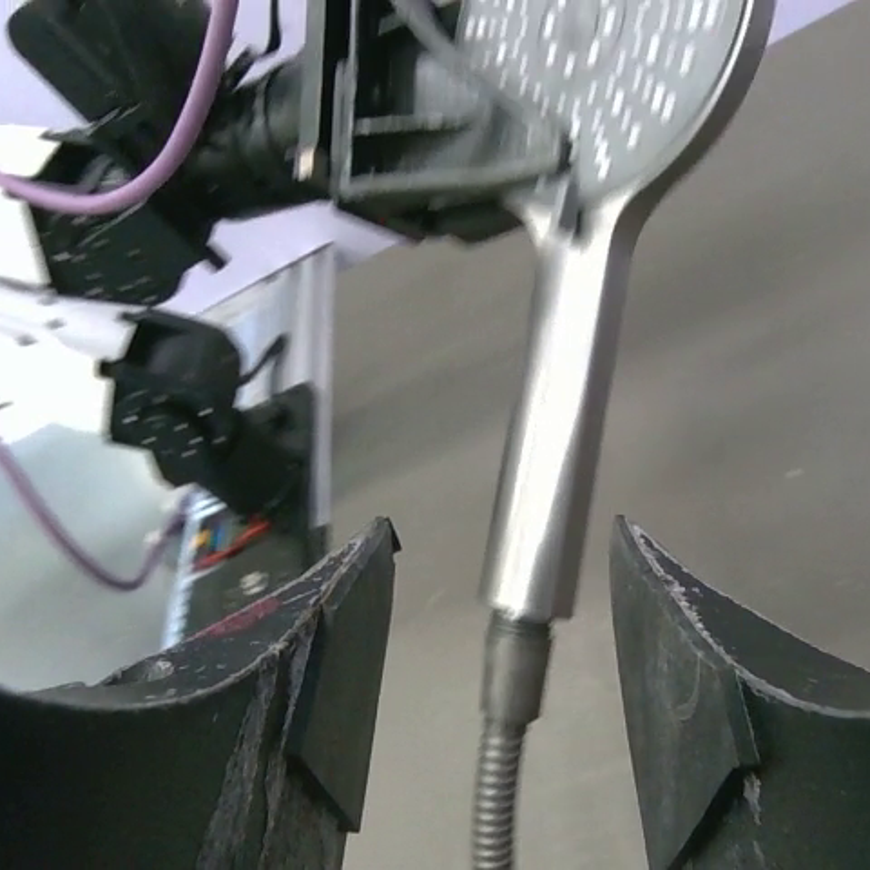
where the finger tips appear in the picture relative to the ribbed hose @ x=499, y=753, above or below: above
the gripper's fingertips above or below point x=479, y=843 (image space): above
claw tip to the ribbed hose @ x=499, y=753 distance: 9.7 cm
